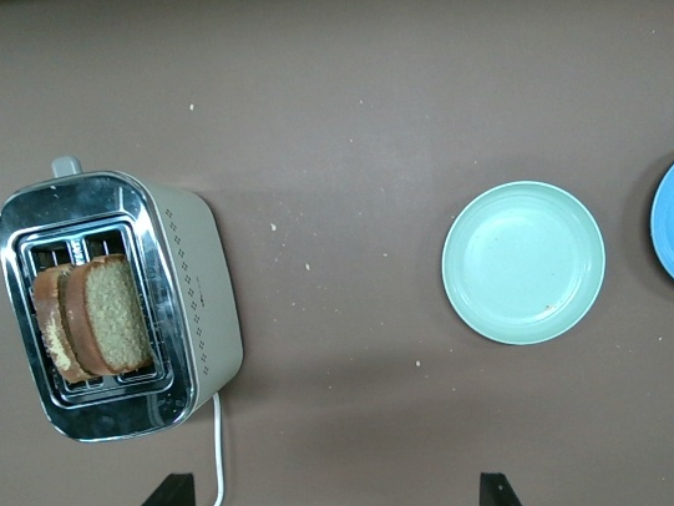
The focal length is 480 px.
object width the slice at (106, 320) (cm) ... 6.9
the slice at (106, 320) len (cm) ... 10.1
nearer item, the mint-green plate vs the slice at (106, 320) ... slice
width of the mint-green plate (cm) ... 20.0
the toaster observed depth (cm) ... 43.2
